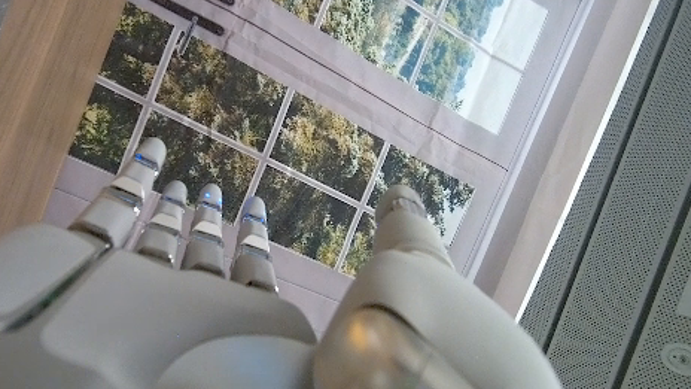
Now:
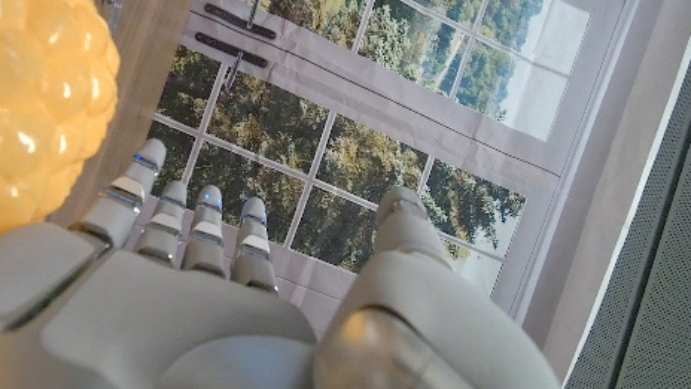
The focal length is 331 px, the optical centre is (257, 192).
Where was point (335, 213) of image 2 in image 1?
[288, 195]
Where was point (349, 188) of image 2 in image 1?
[304, 170]
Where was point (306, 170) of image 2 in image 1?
[260, 149]
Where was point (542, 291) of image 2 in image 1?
[482, 279]
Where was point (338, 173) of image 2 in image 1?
[294, 154]
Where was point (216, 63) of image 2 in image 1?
[168, 26]
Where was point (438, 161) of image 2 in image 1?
[394, 148]
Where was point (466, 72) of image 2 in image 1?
[427, 59]
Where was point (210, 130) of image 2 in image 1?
[159, 99]
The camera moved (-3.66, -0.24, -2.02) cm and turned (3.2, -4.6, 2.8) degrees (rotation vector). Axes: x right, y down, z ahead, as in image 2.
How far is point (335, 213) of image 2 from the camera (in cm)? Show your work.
In image 1: (288, 195)
Lens distortion: small
With the camera's turn undone = (288, 195) rotated by (-3.2, 4.6, -2.8) degrees = (316, 211)
Parallax in x = 316 - 335 = -19 px
Pixels from centre = 316 - 257 = 59 px
Depth = (focal length * move right - pixels from centre * move ahead) / parallax = (331 * (-3.66) - 59 * (-2.02)) / (-19) = (-1211.46 - (-119.18)) / (-19) = -1092.28 / (-19) = 57.5 cm
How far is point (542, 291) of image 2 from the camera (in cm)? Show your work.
In image 1: (482, 279)
Lens distortion: small, but non-square pixels can throw off triangulation
Estimated depth ≈ 62.7 cm
